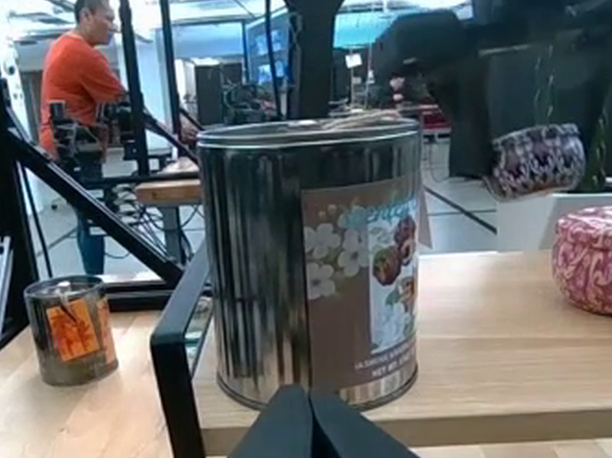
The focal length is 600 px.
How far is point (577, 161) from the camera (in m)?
0.386
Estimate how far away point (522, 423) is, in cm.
18.9
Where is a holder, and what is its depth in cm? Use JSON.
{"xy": [535, 159], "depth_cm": 38.0}
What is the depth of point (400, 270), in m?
0.188
